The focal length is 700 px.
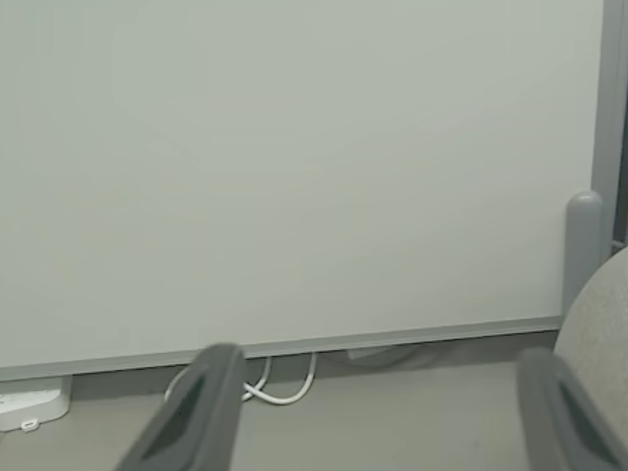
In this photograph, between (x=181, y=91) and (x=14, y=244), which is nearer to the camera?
(x=181, y=91)

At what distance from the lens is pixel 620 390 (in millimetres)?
361

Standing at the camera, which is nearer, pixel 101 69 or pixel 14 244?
pixel 101 69

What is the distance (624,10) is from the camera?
651 millimetres

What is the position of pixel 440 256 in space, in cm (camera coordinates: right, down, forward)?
(14.5, 2.4, 78.6)

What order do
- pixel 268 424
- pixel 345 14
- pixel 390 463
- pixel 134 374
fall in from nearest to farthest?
pixel 345 14
pixel 390 463
pixel 268 424
pixel 134 374

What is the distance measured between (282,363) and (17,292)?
1.100ft

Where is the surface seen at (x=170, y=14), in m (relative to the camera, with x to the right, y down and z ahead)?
(-0.131, -0.201, 0.689)

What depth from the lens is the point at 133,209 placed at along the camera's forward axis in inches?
30.99

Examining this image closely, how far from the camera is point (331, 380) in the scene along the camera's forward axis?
2.938 ft

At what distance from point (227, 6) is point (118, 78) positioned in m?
0.131

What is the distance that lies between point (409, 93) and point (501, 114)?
0.096m

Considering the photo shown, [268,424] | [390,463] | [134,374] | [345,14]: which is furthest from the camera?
[134,374]

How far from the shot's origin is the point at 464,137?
719 millimetres

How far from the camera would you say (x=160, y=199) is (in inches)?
30.62

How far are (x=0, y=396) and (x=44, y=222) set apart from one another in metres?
0.286

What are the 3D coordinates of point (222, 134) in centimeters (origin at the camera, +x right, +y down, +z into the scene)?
(-9.1, -10.0, 73.8)

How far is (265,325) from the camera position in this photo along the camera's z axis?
0.847m

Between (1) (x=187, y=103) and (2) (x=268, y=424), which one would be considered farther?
(2) (x=268, y=424)

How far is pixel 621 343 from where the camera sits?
1.254ft

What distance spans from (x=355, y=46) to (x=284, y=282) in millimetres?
278

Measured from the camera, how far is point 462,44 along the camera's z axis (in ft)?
2.226

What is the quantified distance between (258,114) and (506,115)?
9.79 inches
